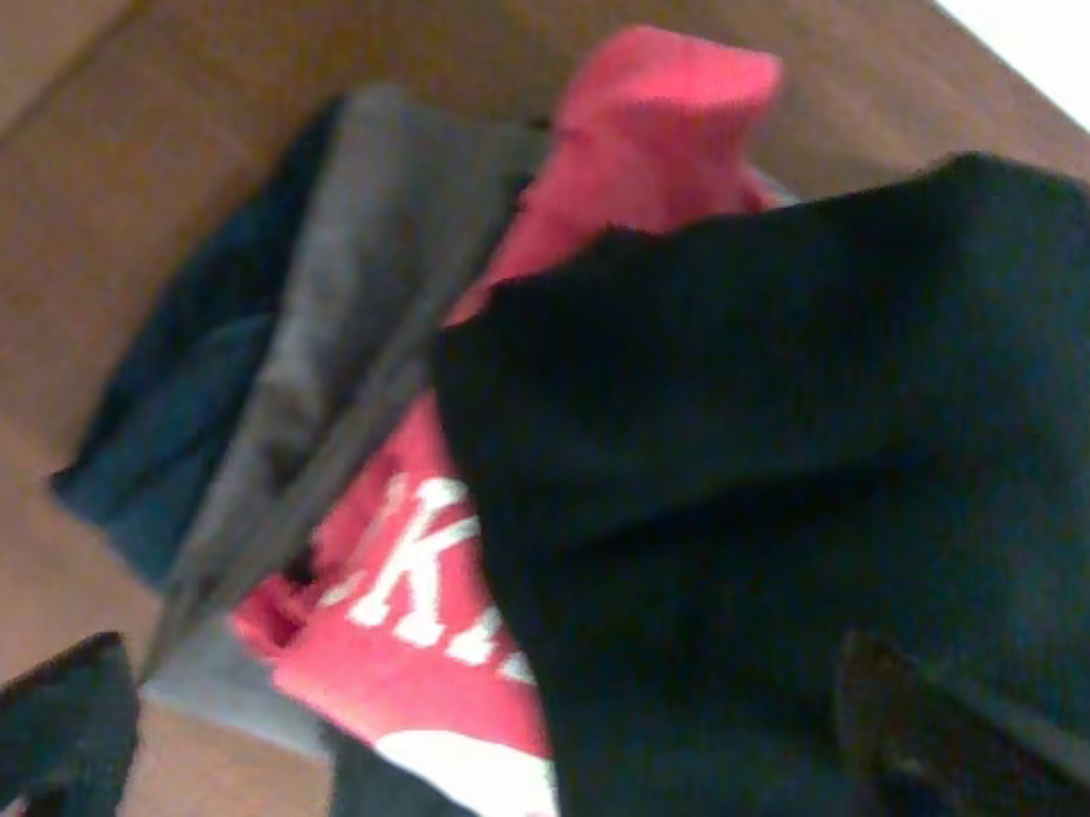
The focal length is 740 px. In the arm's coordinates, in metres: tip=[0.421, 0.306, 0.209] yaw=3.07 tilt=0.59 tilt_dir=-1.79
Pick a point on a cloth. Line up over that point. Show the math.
Cloth: at (391, 649)
Going straight down, the gripper lands at: (458, 597)
Offset right in the picture ~ -0.015 m
Offset up in the picture ~ -0.013 m
Picture right, in the arm's axes = (cos(yaw), sin(yaw)) = (cos(3.07), sin(3.07)) = (-0.997, 0.072)
Picture up, in the arm's axes = (-sin(yaw), cos(yaw)) = (-0.072, -0.997)
Move = offset right * picture right + offset up * picture up = -0.015 * (-0.997, 0.072) + (-0.013) * (-0.072, -0.997) = (0.016, 0.012) m
Goal = tip + move = (0.421, 0.306) + (0.016, 0.012) = (0.437, 0.318) m
Distance to move = sqrt(0.016**2 + 0.012**2) = 0.02000 m
Already lined up (within 0.02 m)? 0.02000 >= 0.02, so no
